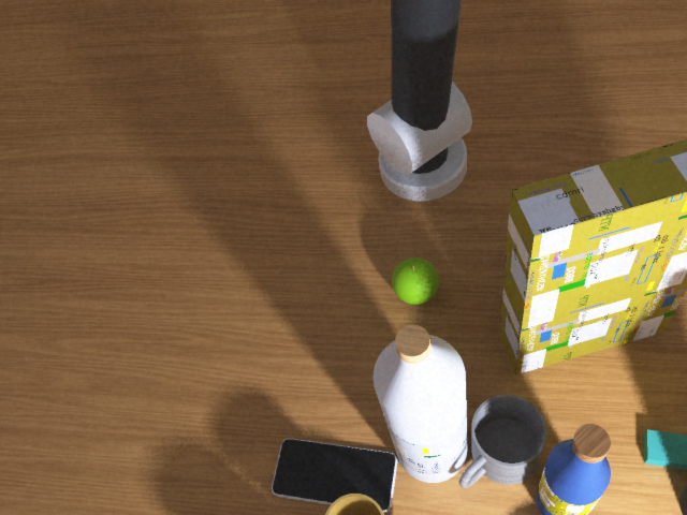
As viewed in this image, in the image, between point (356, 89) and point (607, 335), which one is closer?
point (607, 335)

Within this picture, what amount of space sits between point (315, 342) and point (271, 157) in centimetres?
36.1

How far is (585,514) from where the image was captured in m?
0.713

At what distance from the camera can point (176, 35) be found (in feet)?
4.442

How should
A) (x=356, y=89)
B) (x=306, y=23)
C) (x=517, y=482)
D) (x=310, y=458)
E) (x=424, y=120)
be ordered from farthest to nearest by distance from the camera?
(x=306, y=23)
(x=356, y=89)
(x=424, y=120)
(x=310, y=458)
(x=517, y=482)

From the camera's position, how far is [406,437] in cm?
67.4

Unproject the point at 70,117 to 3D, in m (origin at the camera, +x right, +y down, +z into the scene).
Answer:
(-0.519, -0.266, 1.274)

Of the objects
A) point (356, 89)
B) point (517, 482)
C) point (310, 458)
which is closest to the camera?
point (517, 482)

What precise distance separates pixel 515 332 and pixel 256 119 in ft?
2.077

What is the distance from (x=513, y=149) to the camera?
1.061 metres

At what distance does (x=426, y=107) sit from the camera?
2.914ft

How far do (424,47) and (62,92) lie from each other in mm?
839

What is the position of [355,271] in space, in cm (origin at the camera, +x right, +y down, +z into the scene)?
(1.8, 2.1, 98.8)

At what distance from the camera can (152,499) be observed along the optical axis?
0.856m

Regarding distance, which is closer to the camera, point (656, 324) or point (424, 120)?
point (656, 324)

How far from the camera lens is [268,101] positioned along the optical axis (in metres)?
1.210

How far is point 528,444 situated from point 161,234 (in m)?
0.643

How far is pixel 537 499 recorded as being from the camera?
772 mm

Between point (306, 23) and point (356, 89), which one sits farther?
point (306, 23)

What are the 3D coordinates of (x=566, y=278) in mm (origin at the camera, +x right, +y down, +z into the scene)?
(225, 21, 677)

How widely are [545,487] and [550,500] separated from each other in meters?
0.019

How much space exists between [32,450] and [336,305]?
0.462 m

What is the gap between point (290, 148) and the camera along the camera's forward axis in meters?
1.140
